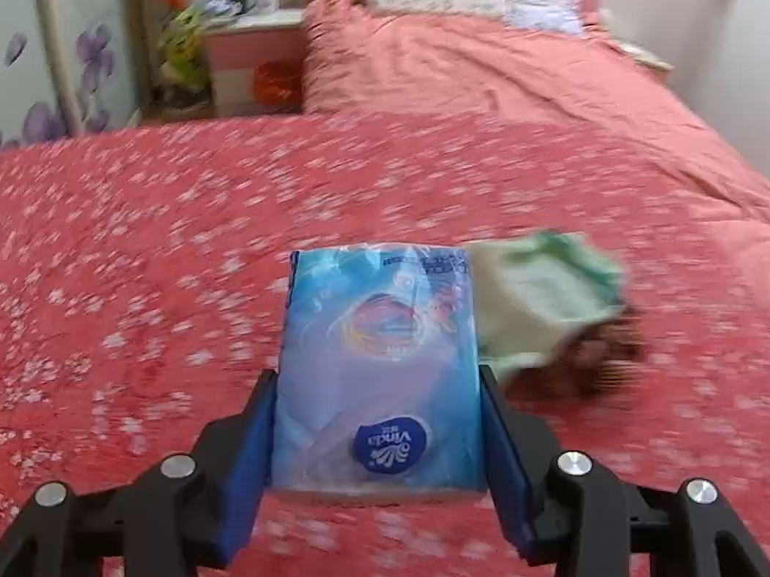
Input: In the real world, how wide is the blue tissue pack in centimeters? Tell me briefly.
Output: Probably around 4.6 centimetres.
Input: How much is the distance from the blue tissue pack seen at (378,407) to the pale green cloth seen at (540,288) in centimeters? Answer in a sentence.
Output: They're about 13.7 centimetres apart.
